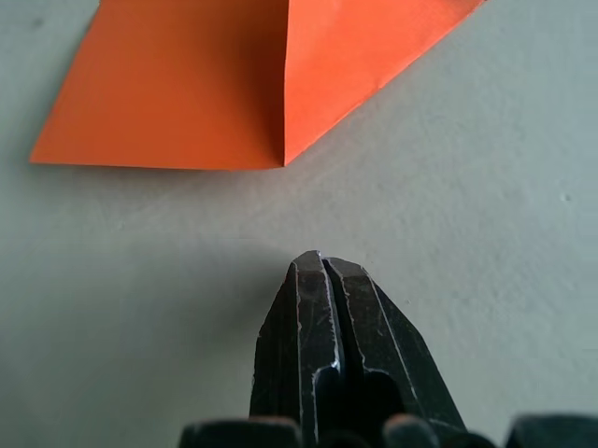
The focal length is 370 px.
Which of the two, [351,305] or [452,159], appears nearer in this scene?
[351,305]

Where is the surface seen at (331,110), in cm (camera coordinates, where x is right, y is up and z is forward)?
(1.0, 3.5, 11.6)

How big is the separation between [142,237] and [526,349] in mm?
119

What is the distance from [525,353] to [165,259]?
10.8cm

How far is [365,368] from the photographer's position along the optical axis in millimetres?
58

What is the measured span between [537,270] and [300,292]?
0.246 feet

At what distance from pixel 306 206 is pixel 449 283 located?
0.048 metres

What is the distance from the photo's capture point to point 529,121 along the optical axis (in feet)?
0.388

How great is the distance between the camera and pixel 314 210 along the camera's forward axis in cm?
11.5

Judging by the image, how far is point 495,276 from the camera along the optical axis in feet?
0.341

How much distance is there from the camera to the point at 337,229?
11.3cm

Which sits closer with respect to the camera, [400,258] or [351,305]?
[351,305]

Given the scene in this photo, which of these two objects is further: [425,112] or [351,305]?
[425,112]

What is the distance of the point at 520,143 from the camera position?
0.382 ft

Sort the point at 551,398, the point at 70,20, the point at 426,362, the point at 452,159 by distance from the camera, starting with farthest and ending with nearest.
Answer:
the point at 70,20 → the point at 452,159 → the point at 551,398 → the point at 426,362

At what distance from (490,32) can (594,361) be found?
0.109m

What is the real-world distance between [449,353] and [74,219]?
0.125m

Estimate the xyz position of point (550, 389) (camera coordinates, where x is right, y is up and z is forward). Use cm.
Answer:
(6.6, -4.4, 9.4)

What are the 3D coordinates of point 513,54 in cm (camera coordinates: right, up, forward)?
(7.5, 5.8, 12.5)

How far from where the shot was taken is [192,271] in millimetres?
114

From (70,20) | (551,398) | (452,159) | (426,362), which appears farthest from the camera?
(70,20)

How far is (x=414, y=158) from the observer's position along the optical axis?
0.117 metres

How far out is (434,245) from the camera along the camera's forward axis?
0.356 ft
